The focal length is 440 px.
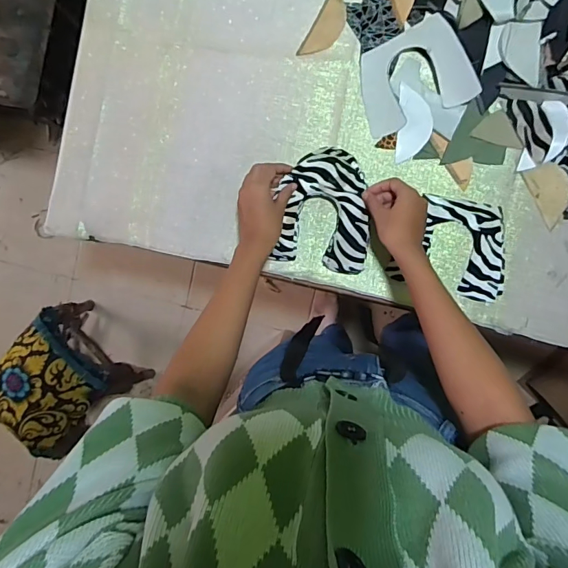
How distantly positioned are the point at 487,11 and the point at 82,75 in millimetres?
595

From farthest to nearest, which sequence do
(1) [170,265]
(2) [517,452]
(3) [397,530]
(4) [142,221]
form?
(1) [170,265]
(4) [142,221]
(2) [517,452]
(3) [397,530]

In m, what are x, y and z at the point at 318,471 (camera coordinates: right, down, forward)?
(0.022, 0.119, 0.281)

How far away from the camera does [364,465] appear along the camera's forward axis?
28.8 centimetres

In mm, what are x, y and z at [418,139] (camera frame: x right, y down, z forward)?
(193, -207, 635)

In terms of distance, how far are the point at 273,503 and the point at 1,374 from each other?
1.12m

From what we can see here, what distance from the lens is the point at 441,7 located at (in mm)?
618

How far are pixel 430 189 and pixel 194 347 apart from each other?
1.354 ft

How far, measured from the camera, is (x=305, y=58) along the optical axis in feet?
2.17

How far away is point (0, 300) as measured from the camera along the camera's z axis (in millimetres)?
1490

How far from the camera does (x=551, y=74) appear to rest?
580 millimetres

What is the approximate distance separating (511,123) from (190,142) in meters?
0.47

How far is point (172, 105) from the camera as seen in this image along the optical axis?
693 mm

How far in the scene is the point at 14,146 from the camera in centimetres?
151.5

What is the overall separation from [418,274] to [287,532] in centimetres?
34.3

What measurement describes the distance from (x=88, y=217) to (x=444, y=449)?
2.031 ft

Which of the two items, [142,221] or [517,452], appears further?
[142,221]

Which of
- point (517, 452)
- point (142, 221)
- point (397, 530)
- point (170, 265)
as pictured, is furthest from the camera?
point (170, 265)

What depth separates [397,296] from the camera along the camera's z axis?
2.138ft

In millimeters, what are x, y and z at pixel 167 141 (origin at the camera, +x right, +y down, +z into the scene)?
(-183, -224, 695)

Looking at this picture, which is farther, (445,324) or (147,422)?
(445,324)

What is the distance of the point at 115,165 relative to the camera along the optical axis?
0.70m
